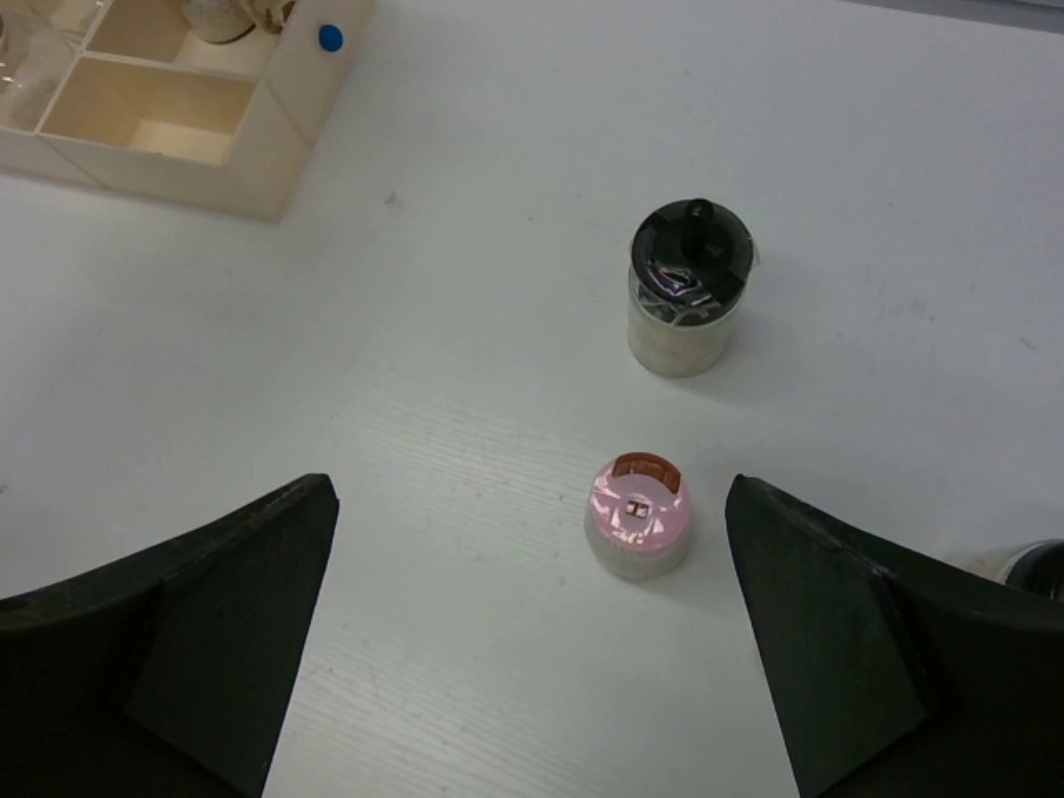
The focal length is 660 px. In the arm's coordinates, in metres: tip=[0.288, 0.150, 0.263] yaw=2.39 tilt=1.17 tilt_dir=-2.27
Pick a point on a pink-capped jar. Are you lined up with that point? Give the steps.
Pink-capped jar: at (637, 524)
Where the gripper would land if lowered vertically: (593, 564)
Offset right in the picture ≈ 0.027 m
Offset up in the picture ≈ 0.010 m
Picture right, in the arm's axes = (cos(yaw), sin(yaw)) = (cos(2.39), sin(2.39)) = (-0.731, 0.683)
Picture up, in the arm's axes = (-sin(yaw), cos(yaw)) = (-0.683, -0.731)
Move = offset right × picture right + offset up × picture up = 0.027 × (-0.731, 0.683) + 0.010 × (-0.683, -0.731) = (-0.027, 0.011) m
New position = tip + move = (0.288, 0.150) + (-0.027, 0.011) = (0.261, 0.161) m
Length of the move = √((-0.027)² + 0.011²) = 0.029 m
Lined up (within 0.02 m)? 0.029 ≥ 0.02, so no
